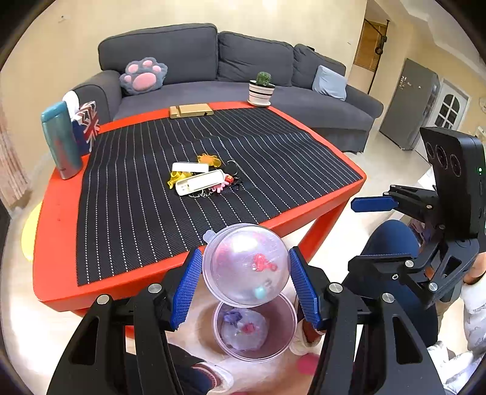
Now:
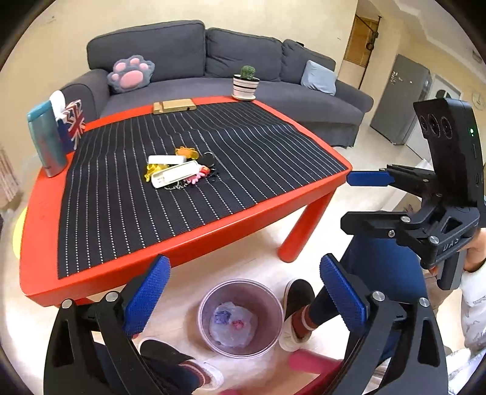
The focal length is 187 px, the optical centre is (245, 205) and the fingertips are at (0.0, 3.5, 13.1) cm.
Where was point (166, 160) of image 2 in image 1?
[190, 168]
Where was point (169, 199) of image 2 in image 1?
[195, 208]
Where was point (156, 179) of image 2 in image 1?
[180, 187]
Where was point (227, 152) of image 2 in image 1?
[249, 161]
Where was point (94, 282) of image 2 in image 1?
[119, 289]
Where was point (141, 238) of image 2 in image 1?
[168, 247]
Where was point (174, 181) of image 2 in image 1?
[199, 189]
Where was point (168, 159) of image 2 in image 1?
[192, 167]
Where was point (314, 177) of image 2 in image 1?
[332, 187]
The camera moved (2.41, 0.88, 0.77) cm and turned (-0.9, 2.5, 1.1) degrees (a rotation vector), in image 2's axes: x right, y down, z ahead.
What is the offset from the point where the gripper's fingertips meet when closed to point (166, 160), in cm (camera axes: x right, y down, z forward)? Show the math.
Match in image 1: (190, 168)
Lens distortion: too large to triangulate
Depth ≈ 25.4 cm
Right of the camera ≈ -11.7 cm
Down from the camera ≈ -6.8 cm
Offset = (right, down, depth) − fingertips = (-11.7, -6.8, 25.4) − (0.0, 3.5, 13.1) = (-11.7, -10.3, 12.3) cm
Would closing now pinch that exact spot? no
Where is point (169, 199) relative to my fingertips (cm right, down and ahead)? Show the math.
Match in image 1: (195, 208)
Lens distortion: too large to triangulate
Depth ≈ 24.7 cm
Right of the camera ≈ -10.5 cm
Down from the camera ≈ -0.9 cm
Offset = (right, down, depth) − fingertips = (-10.5, -0.9, 24.7) − (0.0, 3.5, 13.1) = (-10.5, -4.4, 11.6) cm
Would closing now pinch that exact spot? no
